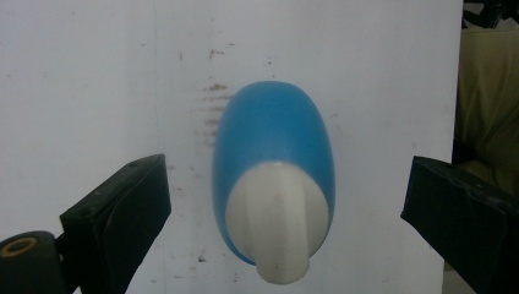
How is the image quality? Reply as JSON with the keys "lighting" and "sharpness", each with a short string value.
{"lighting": "dim and fairly even", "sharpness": "slightly soft"}
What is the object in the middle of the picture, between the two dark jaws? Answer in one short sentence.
It looks like a blue bottle with a white pump or cap on top, seen from above.
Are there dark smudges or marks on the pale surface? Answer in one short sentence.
Yes, there are some brownish and dark marks on it.
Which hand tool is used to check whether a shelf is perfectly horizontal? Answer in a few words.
A spirit level
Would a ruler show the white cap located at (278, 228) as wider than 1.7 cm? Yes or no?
yes
